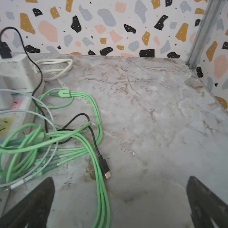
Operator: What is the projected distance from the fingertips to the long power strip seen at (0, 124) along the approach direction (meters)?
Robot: roughly 0.10 meters
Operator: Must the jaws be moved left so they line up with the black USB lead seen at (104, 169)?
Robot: yes
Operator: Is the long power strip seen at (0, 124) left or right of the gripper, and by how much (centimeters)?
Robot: 17 centimeters left
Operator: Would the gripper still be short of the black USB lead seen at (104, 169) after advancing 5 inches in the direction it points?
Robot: no
